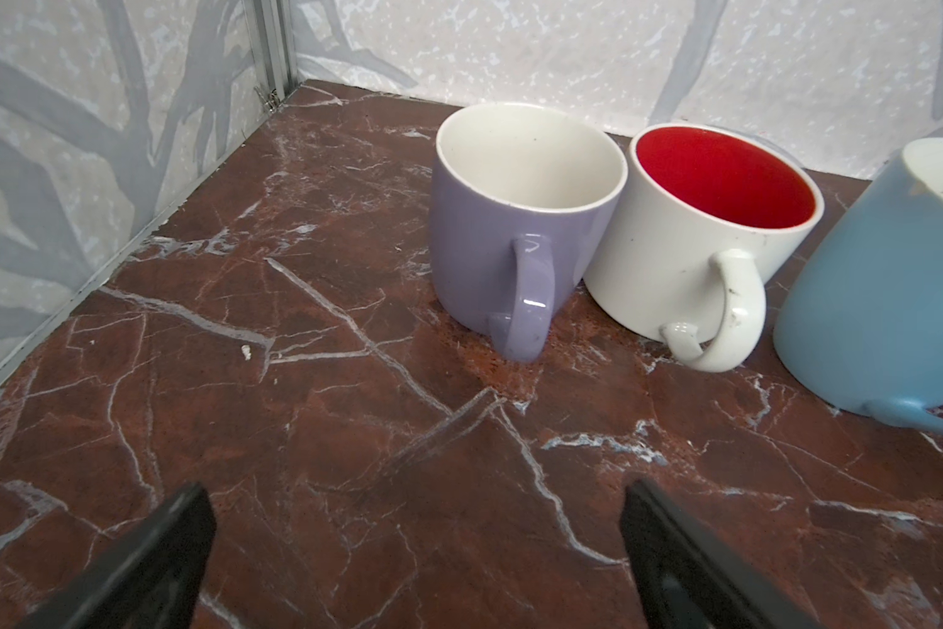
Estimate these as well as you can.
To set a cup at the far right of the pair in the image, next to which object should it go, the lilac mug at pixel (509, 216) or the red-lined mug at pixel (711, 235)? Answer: the red-lined mug
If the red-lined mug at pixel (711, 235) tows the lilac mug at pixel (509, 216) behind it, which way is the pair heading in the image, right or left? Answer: right
